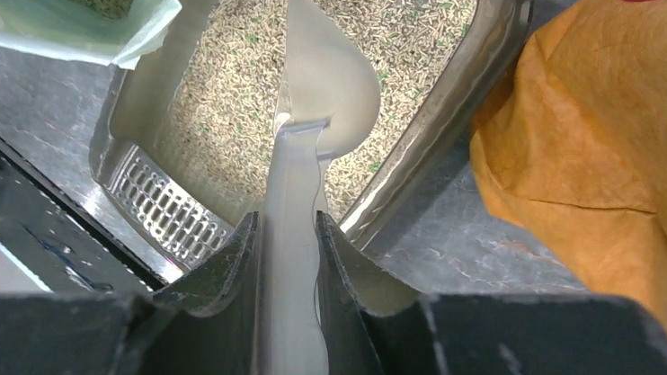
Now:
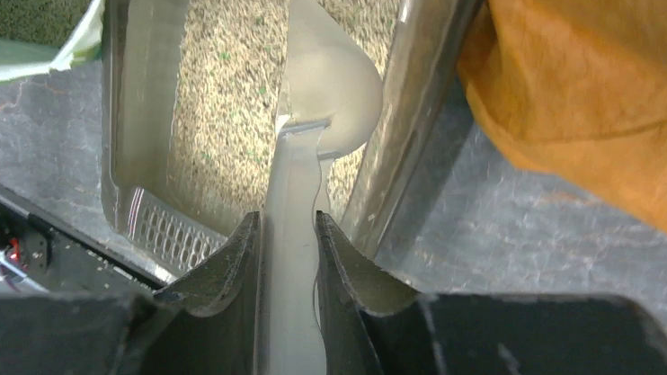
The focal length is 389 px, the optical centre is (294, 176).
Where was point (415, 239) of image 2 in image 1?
[384, 255]
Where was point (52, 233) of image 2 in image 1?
[3, 163]
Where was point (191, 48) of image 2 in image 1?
[220, 20]
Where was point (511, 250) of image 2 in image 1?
[465, 283]
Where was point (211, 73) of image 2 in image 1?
[234, 51]
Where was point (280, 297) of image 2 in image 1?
moved
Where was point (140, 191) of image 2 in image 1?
[135, 147]
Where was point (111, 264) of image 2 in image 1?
[64, 211]
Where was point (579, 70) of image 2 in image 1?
[576, 148]
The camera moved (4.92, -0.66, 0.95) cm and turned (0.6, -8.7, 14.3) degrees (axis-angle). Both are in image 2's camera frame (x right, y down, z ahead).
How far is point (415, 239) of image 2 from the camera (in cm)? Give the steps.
Same point in image 1: (384, 255)
Lens distortion: small
Corrected for the turn = (384, 255) rotated by (-0.6, 8.7, -14.3) degrees = (467, 230)
Disparity in x = 467 - 415 = 52 px
Pixels from centre = 467 - 294 = 173 px
Depth = (focal length × move right - pixels from centre × move ahead) / disparity = (389 × 4.92 - 173 × 0.95) / 52 = (1913.88 - 164.35) / 52 = 1749.53 / 52 = 33.6 cm
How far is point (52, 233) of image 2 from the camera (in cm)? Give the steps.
Same point in image 1: (3, 163)
Lens distortion: small
Corrected for the turn = (3, 163) rotated by (-0.6, 8.7, -14.3) degrees = (91, 227)
Disparity in x = 91 - 52 = 39 px
Pixels from centre = 91 - 294 = -203 px
Depth = (focal length × move right - pixels from centre × move ahead) / disparity = (389 × 4.92 - (-203) × 0.95) / 39 = (1913.88 - (-192.85)) / 39 = 2106.73 / 39 = 54.0 cm
